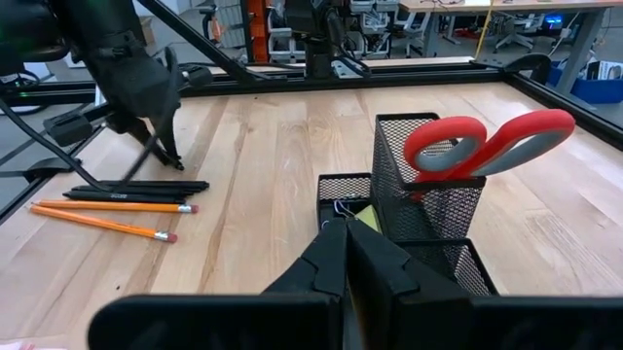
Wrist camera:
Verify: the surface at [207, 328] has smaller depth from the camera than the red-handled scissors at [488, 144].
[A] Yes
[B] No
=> [A] Yes
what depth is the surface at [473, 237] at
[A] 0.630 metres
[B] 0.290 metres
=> [B] 0.290 metres
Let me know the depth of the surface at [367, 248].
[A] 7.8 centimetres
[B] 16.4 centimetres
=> [A] 7.8 centimetres
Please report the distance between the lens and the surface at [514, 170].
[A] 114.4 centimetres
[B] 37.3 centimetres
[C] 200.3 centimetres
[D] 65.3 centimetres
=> [B] 37.3 centimetres
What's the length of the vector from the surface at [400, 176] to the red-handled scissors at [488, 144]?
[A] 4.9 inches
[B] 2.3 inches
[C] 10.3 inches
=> [B] 2.3 inches
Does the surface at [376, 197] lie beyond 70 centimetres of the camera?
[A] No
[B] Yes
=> [A] No
